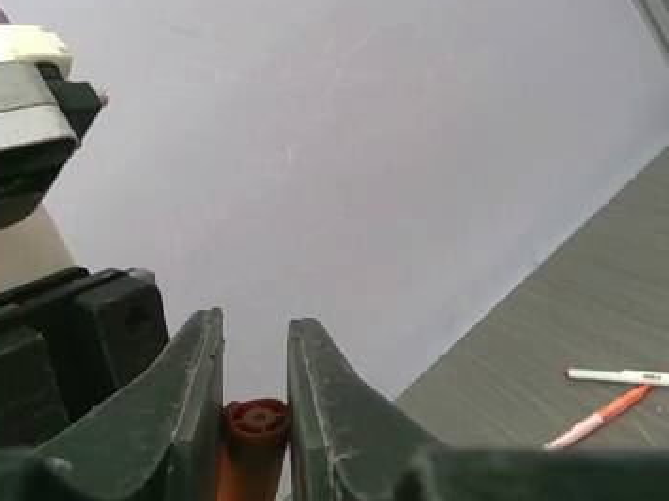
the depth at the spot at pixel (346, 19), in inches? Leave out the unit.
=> 29.7
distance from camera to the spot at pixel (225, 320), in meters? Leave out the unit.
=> 0.770
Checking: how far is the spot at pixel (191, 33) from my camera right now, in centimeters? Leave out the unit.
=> 69.6
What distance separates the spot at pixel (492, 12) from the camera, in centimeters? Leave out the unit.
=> 81.5
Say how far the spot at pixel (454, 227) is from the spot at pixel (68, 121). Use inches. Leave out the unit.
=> 27.6
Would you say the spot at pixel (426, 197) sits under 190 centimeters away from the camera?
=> Yep
